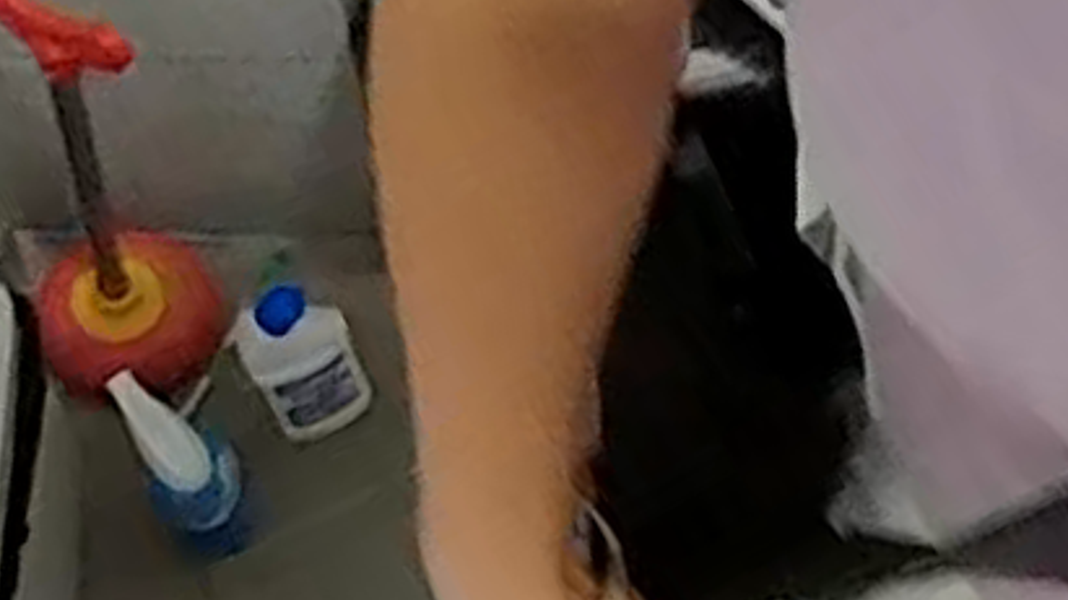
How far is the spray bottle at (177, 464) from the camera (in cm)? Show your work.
Edges: (127, 371), (205, 556)
Actual span ≈ 16.0 cm
Span in pixels = √((205 - 127)² + (556 - 371)²) = 201 px
Focal length ≈ 1610 px
Distance from the camera = focal length · actual span / span in pixels = 1610 · 16.0 / 201 = 128.2 cm
